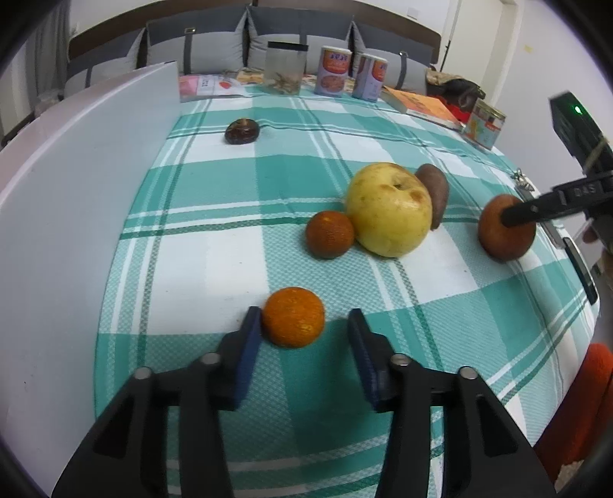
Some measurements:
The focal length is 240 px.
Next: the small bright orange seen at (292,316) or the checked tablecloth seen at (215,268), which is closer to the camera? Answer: small bright orange
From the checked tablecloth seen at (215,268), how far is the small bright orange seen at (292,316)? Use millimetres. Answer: 65
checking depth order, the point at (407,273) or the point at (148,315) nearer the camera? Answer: point at (148,315)
